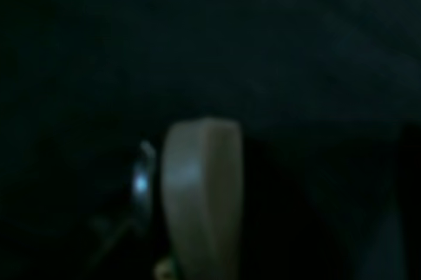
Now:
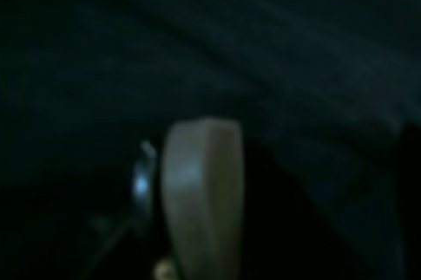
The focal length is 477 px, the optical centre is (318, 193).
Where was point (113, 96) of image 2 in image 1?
[163, 7]
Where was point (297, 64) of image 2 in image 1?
out of view
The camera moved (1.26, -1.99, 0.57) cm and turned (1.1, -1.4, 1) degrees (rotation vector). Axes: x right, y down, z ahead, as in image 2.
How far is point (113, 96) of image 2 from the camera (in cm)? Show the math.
In image 1: (163, 7)
Lens distortion: small
Corrected for the turn = (163, 7) rotated by (-1.1, 1.4, -1) degrees = (174, 21)
Parallax in y = 21 - 96 = -75 px
Pixels from centre = 21 - 193 = -172 px
Depth = (focal length × move down - pixels from centre × move ahead) / parallax = (477 × (-1.99) - (-172) × 0.57) / (-75) = (-949.23 - (-98.04)) / (-75) = -851.19 / (-75) = 11.3 cm
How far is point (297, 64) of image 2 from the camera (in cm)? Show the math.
In image 1: out of view, so can't triangulate
Depth ≈ 11.5 cm
